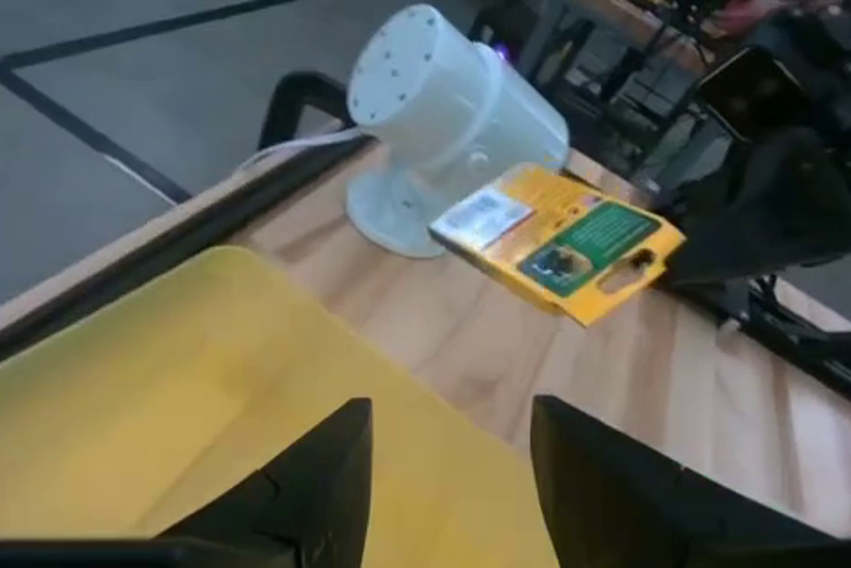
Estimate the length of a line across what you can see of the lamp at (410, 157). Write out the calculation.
Physical span ≈ 17.6 cm
Edges: (351, 217), (505, 62)
Span in pixels = √((505 - 351)² + (217 - 62)²) = 218 px
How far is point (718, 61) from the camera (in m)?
0.291
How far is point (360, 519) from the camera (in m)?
0.089
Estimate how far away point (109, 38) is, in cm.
220.1
